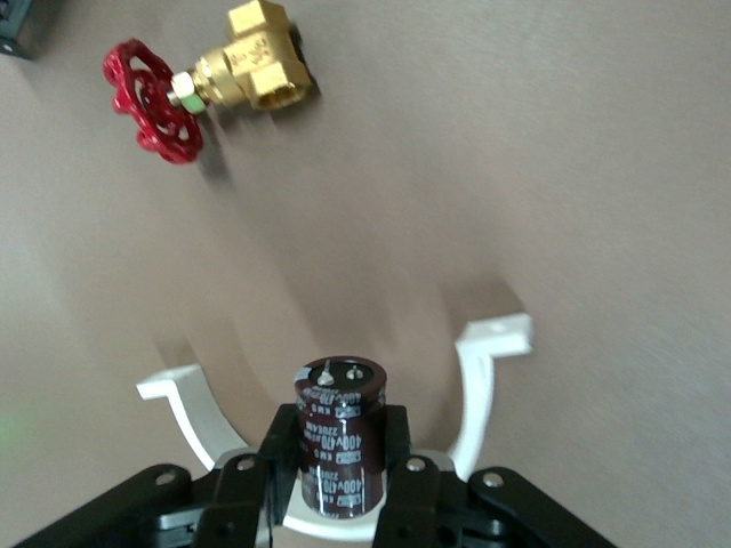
**Question:** Not the pixel distance, the real one: how far is the capacitor at (x=339, y=428) from pixel (x=320, y=389)? Measure in metres.
**Answer:** 0.013 metres.

**Question:** Not the pixel distance, the real one: how far is pixel (x=235, y=140) from pixel (x=303, y=231)?
A. 0.155 metres
B. 0.091 metres
C. 0.054 metres
**Answer:** C

**Question:** Not the pixel distance, the real one: how far is pixel (x=155, y=238) from pixel (x=535, y=352)?
A. 0.287 metres
B. 0.199 metres
**Answer:** B

**Question:** Not the pixel distance, the real one: how far is pixel (x=652, y=162) from pixel (x=286, y=209)?
A. 0.149 metres
B. 0.269 metres
C. 0.082 metres
D. 0.488 metres
**Answer:** A

**Question:** Need the farther of pixel (x=286, y=209) and the capacitor at (x=339, y=428) from the camera.
A. pixel (x=286, y=209)
B. the capacitor at (x=339, y=428)
**Answer:** A

**Question:** Along the viewing direction, how far away is pixel (x=235, y=140)?
A. 0.106 metres
B. 0.208 metres
C. 0.411 metres
**Answer:** B

**Question:** Which is nearer to the camera, would you say: pixel (x=535, y=352) or pixel (x=652, y=162)?
A. pixel (x=652, y=162)
B. pixel (x=535, y=352)
**Answer:** A

**Question:** i need the depth for pixel (x=155, y=238)
A. 0.238 metres
B. 0.353 metres
C. 0.161 metres
**Answer:** A

